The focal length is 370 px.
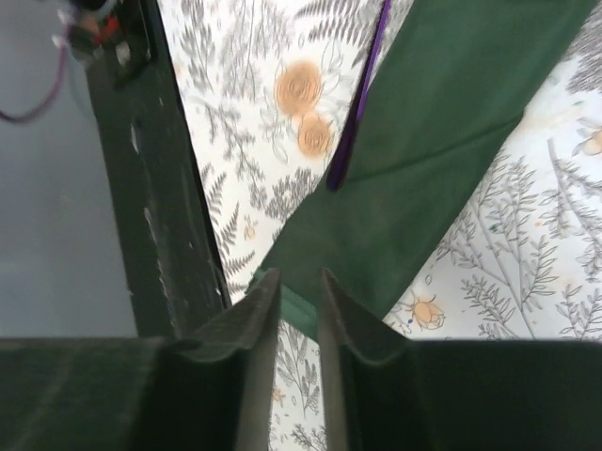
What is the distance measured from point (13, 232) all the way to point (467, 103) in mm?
592

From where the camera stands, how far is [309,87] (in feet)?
0.893

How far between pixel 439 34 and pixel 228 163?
184 mm

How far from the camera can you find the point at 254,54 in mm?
298

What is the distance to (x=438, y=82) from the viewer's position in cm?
20.5

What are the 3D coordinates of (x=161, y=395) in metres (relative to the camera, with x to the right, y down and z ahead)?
(-0.014, 0.017, 0.037)

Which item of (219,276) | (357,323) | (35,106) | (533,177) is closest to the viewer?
(357,323)

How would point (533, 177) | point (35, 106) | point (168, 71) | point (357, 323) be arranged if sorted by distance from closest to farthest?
point (357, 323) < point (533, 177) < point (168, 71) < point (35, 106)

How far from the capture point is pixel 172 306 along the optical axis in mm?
346

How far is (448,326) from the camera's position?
0.732 ft

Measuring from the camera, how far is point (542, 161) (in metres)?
0.199

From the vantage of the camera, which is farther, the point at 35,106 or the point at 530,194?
the point at 35,106

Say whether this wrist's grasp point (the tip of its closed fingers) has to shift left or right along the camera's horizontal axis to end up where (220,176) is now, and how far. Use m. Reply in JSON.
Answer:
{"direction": "left", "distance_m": 0.068}

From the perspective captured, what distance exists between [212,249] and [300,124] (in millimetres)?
132

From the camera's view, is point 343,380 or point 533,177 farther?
point 533,177

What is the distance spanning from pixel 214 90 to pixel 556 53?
247 millimetres

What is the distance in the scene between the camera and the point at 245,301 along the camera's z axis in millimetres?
108

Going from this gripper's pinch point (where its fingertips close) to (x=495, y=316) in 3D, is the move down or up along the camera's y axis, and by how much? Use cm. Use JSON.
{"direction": "down", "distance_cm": 3.1}

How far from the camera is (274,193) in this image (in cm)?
28.7

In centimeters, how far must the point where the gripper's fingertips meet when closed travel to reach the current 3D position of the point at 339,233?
9.1

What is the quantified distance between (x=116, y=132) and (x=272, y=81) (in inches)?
8.01

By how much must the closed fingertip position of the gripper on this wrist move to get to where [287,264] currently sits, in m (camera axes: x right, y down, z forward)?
(-0.008, 0.004, 0.097)

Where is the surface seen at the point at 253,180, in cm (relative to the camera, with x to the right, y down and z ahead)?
(-3.8, -3.9, 29.8)

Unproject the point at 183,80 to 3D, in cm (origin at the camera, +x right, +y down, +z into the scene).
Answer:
(-10.8, -13.8, 33.9)

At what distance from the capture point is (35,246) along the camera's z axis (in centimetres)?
48.2

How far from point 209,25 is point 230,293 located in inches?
9.26
